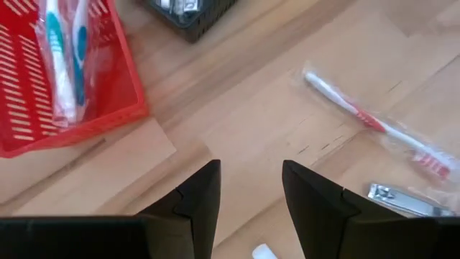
What's the lateral misalignment of the red bin at x=29, y=133 relative to the jaws?
Answer:
7.1 in to the left
Estimate the straight-line distance from the gripper tips to the toothbrush at x=428, y=157.
Answer:
8.4 in
Is the red bin at x=29, y=133 still farther away than 5 in along the line the tool tip is pointing?
Answer:
no
